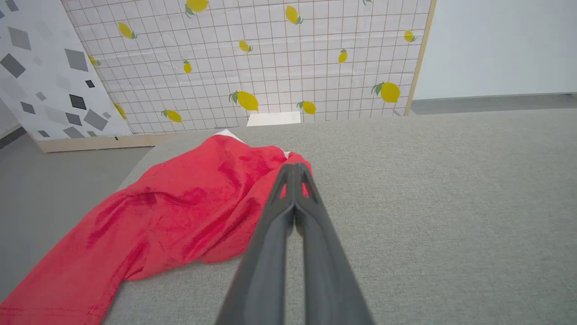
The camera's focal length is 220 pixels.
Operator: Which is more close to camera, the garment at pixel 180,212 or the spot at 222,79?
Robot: The garment at pixel 180,212.
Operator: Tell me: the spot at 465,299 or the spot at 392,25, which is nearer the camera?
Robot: The spot at 465,299.
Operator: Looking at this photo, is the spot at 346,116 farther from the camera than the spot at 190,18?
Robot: Yes.
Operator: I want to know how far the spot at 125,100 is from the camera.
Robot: Approximately 85.0 cm.
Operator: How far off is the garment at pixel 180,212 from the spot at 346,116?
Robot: Approximately 76.8 cm.
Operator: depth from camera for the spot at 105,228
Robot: Approximately 24.7 cm.
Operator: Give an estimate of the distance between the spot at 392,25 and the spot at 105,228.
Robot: Approximately 85.5 cm.
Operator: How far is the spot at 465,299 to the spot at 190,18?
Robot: Approximately 87.6 cm.
